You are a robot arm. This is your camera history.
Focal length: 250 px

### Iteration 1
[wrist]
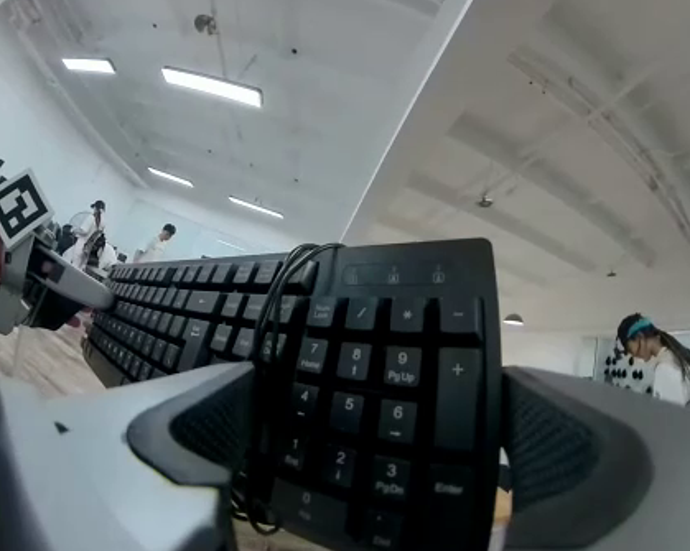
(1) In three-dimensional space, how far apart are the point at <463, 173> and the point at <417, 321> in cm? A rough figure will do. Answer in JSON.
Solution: {"value_cm": 373}

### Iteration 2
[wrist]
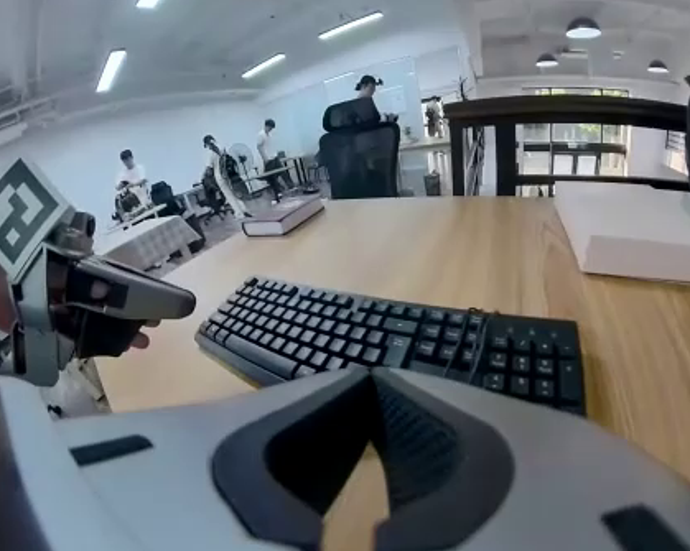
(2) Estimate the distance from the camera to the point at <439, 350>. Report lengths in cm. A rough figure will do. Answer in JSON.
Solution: {"value_cm": 20}
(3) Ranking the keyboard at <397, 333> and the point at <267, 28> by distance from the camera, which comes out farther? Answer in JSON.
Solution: {"value": "point at <267, 28>"}
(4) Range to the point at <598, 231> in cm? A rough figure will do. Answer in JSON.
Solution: {"value_cm": 22}
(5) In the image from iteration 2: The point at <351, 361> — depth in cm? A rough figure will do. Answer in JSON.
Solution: {"value_cm": 23}
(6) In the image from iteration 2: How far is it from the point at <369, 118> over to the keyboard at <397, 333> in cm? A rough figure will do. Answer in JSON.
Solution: {"value_cm": 139}
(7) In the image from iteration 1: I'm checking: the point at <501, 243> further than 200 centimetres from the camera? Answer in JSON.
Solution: {"value": true}
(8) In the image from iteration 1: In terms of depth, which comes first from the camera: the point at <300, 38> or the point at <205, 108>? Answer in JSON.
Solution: {"value": "point at <300, 38>"}
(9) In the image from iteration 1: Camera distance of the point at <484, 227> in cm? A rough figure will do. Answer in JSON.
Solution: {"value_cm": 414}
